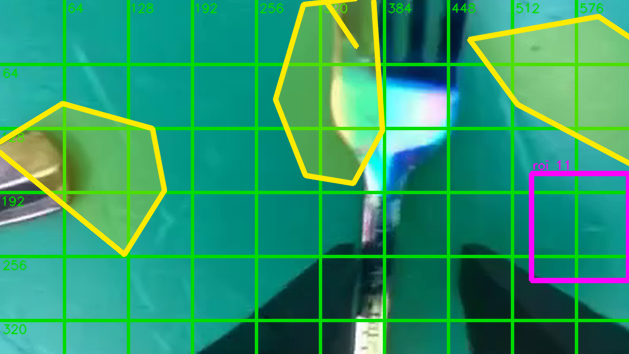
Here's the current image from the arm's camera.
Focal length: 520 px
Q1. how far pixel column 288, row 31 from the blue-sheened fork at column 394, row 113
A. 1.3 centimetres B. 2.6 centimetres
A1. B. 2.6 centimetres

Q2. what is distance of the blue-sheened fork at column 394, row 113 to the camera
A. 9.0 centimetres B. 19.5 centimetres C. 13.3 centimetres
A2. A. 9.0 centimetres

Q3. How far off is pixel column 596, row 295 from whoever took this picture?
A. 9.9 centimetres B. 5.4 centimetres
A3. A. 9.9 centimetres

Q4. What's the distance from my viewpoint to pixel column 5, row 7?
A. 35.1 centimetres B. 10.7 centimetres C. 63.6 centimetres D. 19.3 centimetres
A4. B. 10.7 centimetres

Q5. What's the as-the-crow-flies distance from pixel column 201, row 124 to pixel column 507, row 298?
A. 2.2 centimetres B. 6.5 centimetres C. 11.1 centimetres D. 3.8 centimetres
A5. B. 6.5 centimetres

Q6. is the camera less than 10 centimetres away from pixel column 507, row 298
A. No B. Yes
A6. B. Yes

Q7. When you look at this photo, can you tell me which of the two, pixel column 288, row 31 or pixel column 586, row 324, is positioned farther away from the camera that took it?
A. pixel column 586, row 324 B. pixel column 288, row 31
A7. B. pixel column 288, row 31

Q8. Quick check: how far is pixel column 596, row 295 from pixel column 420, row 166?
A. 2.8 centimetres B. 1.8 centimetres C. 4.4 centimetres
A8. C. 4.4 centimetres

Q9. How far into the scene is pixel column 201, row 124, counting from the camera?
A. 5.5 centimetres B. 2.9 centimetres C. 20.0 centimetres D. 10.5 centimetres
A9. D. 10.5 centimetres

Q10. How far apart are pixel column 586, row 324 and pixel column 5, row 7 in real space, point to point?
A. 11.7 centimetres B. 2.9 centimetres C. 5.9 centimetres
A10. A. 11.7 centimetres

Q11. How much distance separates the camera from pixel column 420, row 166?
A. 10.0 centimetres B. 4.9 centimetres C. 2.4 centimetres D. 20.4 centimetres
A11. A. 10.0 centimetres

